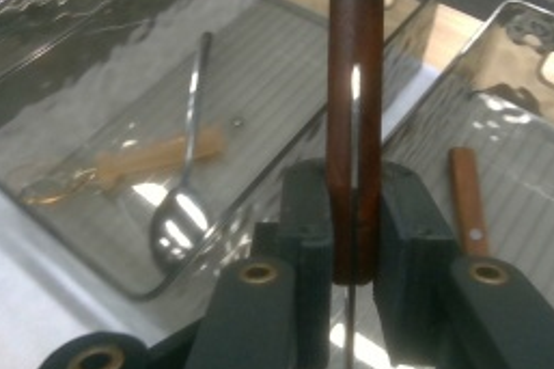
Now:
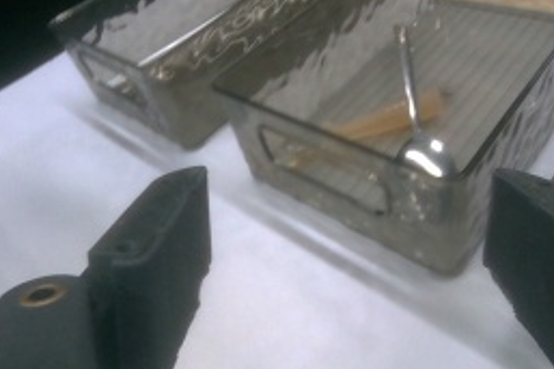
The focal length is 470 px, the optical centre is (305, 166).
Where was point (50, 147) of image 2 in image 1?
out of view
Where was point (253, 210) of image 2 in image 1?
[9, 246]
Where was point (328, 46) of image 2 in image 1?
[113, 60]
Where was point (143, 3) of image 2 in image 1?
out of view
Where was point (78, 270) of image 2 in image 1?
out of view
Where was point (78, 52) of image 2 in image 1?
out of view
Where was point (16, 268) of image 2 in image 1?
out of view
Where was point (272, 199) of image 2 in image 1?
[33, 234]
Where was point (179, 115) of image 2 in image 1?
out of view
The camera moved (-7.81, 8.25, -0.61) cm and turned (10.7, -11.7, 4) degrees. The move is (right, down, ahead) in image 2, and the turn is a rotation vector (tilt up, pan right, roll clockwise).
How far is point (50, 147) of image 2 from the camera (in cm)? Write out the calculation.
In image 1: out of view, so can't triangulate
Depth ≈ 38.8 cm
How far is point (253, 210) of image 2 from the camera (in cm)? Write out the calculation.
In image 1: (9, 246)
Lens distortion: small
Corrected for the turn = (9, 246) rotated by (-10.7, 11.7, -4) degrees = (127, 344)
Parallax in y = 344 - 210 = 134 px
Pixels from centre = 344 - 166 = 178 px
Depth = (focal length · move down - pixels from centre · move ahead) / parallax = (470 · 8.25 - 178 · (-0.61)) / 134 = (3877.5 - (-108.58)) / 134 = 3986.08 / 134 = 29.7 cm
